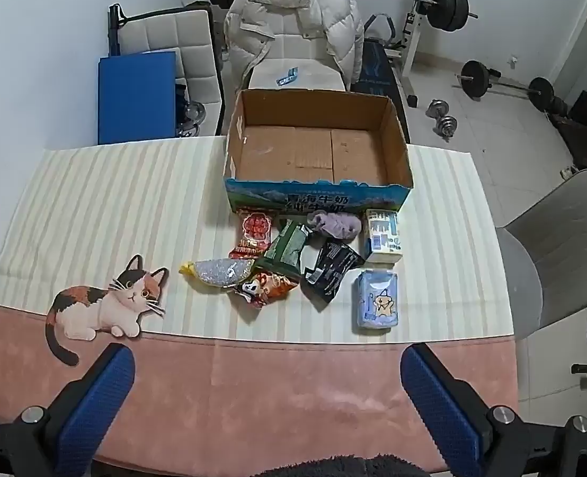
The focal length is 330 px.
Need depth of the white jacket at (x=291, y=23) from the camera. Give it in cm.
125.9 centimetres

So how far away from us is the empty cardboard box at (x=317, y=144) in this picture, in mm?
732 millimetres

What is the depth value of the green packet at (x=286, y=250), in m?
0.558 metres

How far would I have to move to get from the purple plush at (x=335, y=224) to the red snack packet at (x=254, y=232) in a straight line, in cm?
14.9 centimetres

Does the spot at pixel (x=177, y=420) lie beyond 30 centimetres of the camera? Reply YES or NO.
YES

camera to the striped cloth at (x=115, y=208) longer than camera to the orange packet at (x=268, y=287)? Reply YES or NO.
YES

